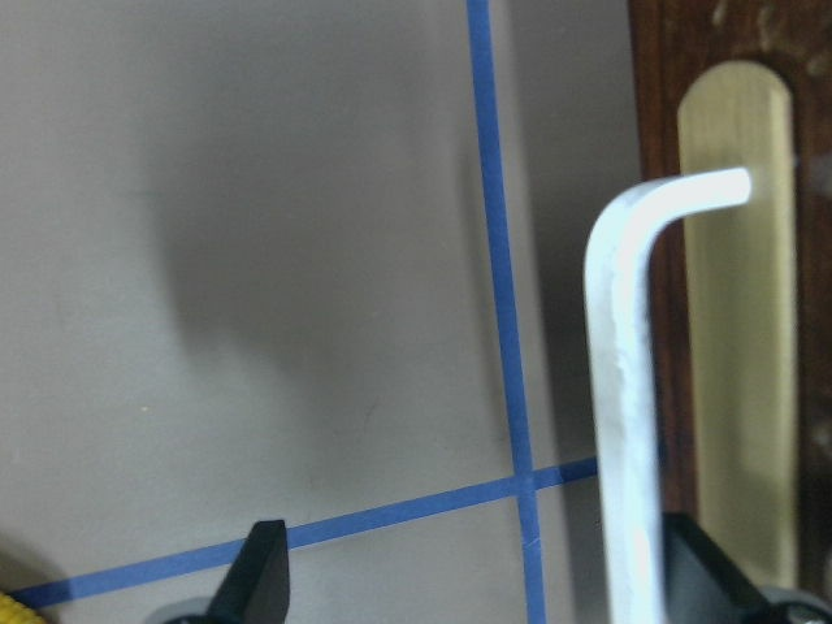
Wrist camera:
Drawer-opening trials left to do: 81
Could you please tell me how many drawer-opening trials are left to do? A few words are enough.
81 trials
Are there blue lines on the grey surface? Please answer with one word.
Yes
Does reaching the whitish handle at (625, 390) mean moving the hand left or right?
right
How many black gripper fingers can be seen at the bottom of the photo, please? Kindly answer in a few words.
Two gripper fingers
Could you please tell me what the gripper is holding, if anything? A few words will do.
Nothing is being held
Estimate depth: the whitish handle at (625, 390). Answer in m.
0.134 m
